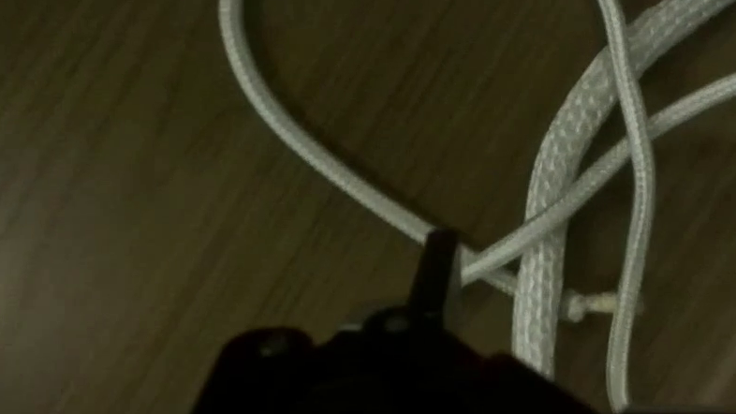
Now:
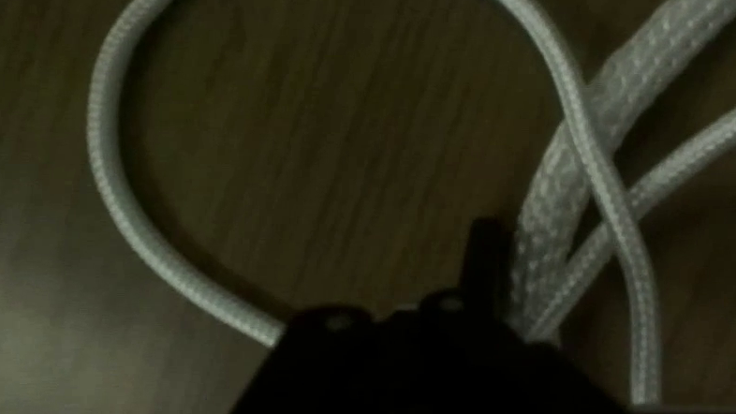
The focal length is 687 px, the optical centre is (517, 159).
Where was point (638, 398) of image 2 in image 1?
[618, 264]
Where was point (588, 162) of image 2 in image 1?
[621, 82]
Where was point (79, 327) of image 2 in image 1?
[174, 146]
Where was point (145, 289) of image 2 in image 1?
[238, 124]
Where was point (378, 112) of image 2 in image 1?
[458, 19]
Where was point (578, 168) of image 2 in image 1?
[610, 86]
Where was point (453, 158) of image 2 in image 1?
[509, 66]
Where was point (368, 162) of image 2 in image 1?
[442, 56]
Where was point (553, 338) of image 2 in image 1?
[562, 213]
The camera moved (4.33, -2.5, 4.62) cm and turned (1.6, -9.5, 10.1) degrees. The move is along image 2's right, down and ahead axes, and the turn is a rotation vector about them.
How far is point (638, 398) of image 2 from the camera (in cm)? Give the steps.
Match in image 1: (618, 264)
Lens distortion: small
Corrected for the turn = (618, 264) rotated by (-1.6, 9.5, -10.1) degrees = (758, 258)
Disparity in y = 258 - 398 = -140 px
Pixels from centre = 258 - 159 = 99 px
Depth = (focal length * move down - pixels from centre * move ahead) / disparity = (687 * (-2.5) - 99 * 4.62) / (-140) = (-1717.5 - 457.38) / (-140) = -2174.88 / (-140) = 15.5 cm
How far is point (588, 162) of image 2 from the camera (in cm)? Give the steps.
Match in image 1: (621, 82)
Lens distortion: small
Corrected for the turn = (621, 82) rotated by (-1.6, 9.5, -10.1) degrees = (726, 71)
Disparity in x = 726 - 588 = 138 px
Pixels from centre = 726 - 517 = 209 px
Depth = (focal length * move right - pixels from centre * move ahead) / disparity = (687 * 4.33 - 209 * 4.62) / 138 = (2974.71 - 965.58) / 138 = 2009.13 / 138 = 14.6 cm
